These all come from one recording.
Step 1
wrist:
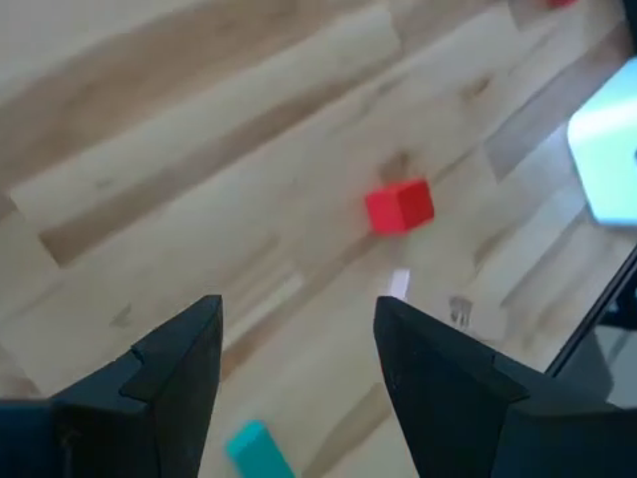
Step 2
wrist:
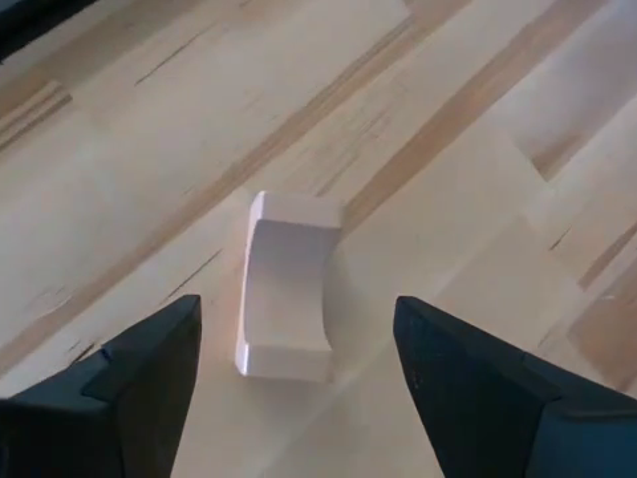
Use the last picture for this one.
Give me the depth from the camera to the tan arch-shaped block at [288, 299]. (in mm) Around 166mm
